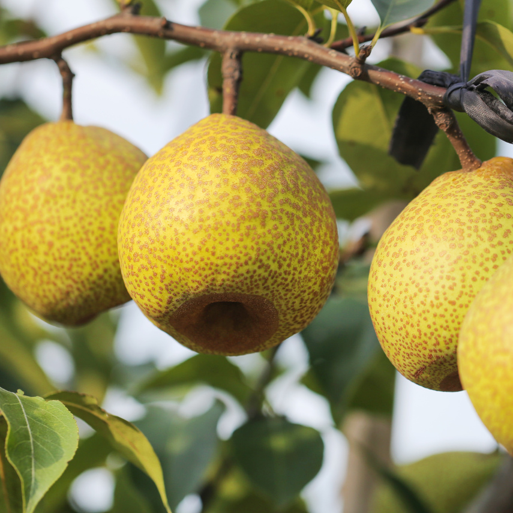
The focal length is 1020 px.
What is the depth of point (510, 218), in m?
0.354
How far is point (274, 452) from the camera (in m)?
0.578
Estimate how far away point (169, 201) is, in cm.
36.1
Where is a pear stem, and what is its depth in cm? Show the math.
Position in the image: (231, 80)
Opposite edges: (230, 115), (232, 48)
Size in the image = sqrt((232 - 230)**2 + (115 - 48)**2) = 67 px
Physical size ~ 2.8 cm
Distance from the camera = focal length * physical size / size in the image = 1020 * 2.8 / 67 = 42.6 cm
